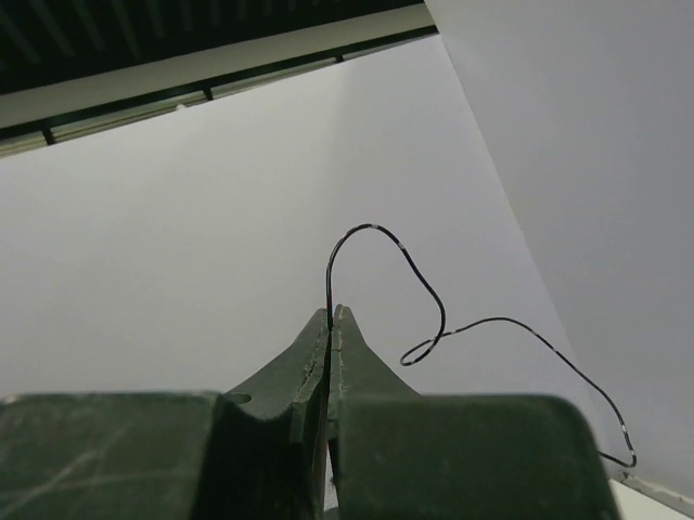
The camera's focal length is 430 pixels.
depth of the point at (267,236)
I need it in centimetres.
68.1 cm
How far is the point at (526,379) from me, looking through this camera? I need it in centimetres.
78.8 cm
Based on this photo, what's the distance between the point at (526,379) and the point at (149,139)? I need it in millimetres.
763 mm
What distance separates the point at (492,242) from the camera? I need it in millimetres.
783 mm
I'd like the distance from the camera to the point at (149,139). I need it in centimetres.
64.6 cm
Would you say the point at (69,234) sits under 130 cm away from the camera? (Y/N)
Y
